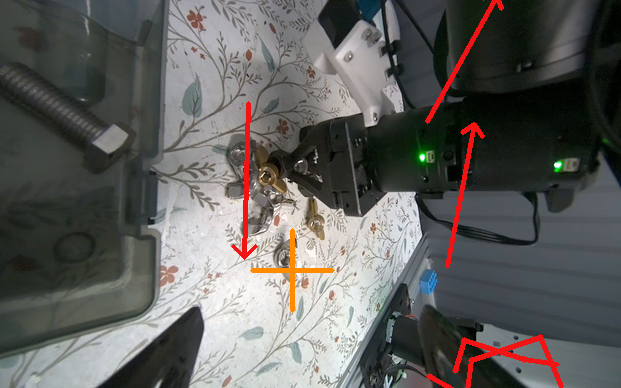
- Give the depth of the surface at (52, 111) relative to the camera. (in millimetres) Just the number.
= 105
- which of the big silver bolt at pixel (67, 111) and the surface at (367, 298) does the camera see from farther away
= surface at (367, 298)
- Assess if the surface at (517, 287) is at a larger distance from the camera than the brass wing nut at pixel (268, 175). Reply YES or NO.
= YES.
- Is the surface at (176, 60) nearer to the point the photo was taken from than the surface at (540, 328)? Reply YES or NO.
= YES.
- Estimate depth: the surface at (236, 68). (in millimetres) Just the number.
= 197
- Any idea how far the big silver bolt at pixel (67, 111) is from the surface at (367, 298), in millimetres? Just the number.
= 383
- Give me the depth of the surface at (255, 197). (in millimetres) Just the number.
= 202
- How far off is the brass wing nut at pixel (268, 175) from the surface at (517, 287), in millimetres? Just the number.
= 665
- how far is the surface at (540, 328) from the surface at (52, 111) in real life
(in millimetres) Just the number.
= 861
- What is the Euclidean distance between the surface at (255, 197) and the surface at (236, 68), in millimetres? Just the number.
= 110
